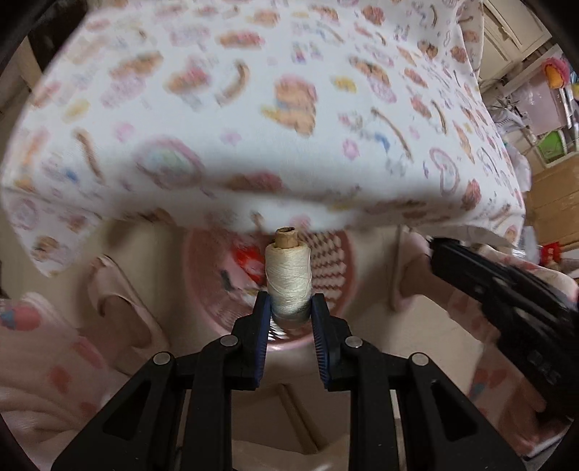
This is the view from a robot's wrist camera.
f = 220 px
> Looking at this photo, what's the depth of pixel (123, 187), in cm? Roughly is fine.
9 centimeters
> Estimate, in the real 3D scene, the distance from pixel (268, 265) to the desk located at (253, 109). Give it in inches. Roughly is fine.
3 inches
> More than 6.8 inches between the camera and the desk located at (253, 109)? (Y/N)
N
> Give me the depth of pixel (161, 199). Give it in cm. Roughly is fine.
10 centimeters
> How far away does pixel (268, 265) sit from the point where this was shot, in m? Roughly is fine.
0.11 meters
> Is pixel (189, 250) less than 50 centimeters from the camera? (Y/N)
Y
